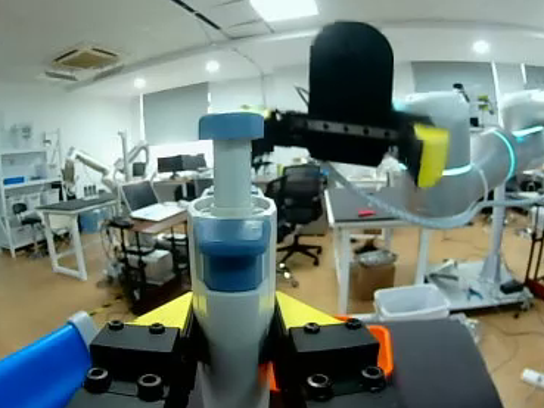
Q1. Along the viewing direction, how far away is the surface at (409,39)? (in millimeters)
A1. 3483

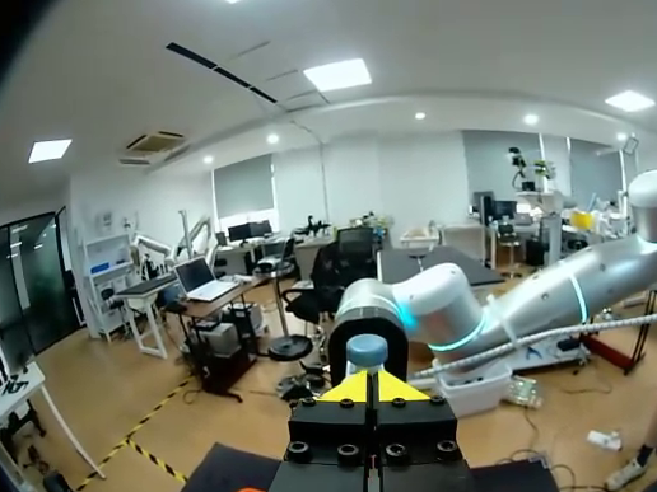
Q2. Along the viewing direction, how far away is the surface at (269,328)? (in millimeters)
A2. 2889

